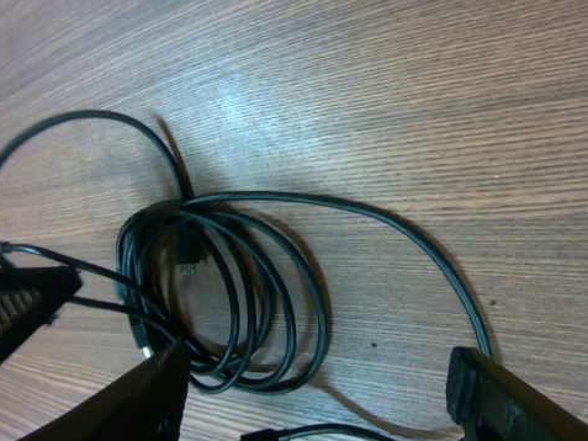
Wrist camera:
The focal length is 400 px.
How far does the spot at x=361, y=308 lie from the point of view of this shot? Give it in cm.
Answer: 23.1 cm, roughly.
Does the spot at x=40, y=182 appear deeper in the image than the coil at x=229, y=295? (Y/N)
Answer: Y
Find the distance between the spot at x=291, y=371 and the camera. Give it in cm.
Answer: About 26.4 cm from the camera.
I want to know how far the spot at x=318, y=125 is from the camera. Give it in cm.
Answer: It's 22.9 cm away.
